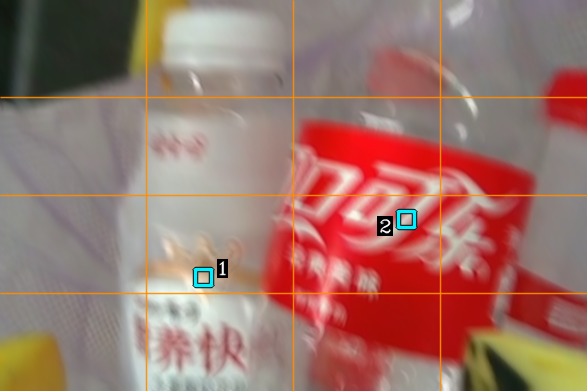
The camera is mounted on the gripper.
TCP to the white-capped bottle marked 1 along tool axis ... 0.07 m
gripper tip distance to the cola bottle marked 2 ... 0.05 m
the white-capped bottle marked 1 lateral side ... left
